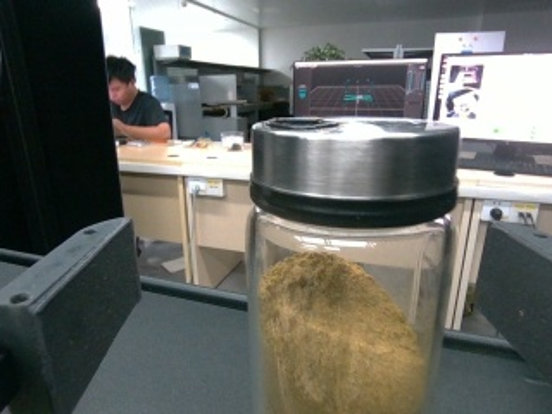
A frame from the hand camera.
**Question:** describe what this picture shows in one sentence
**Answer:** A glass jar of brownish-yellow powder with a metal lid stands between two dark gripper jaws, with a lab or office behind it containing desks, monitors and a person in a dark shirt.

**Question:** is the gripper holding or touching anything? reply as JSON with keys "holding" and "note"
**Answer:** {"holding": null, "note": "jaws are open on either side of a glass jar, with visible gaps and no apparent contact"}

**Question:** depth from camera for point column 154, row 33
Measure in cm.
**Answer:** 452cm.

**Question:** delta depth the seated person near column 133, row 99 vs point column 69, row 169 (cm)?
**Answer:** 90cm.

**Question:** Is it more than 700cm from the camera to point column 121, row 45?
**Answer:** No.

**Question:** Is point column 368, row 81 out past 300cm from the camera?
**Answer:** No.

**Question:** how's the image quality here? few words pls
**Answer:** Well lit, a bit soft and grainy

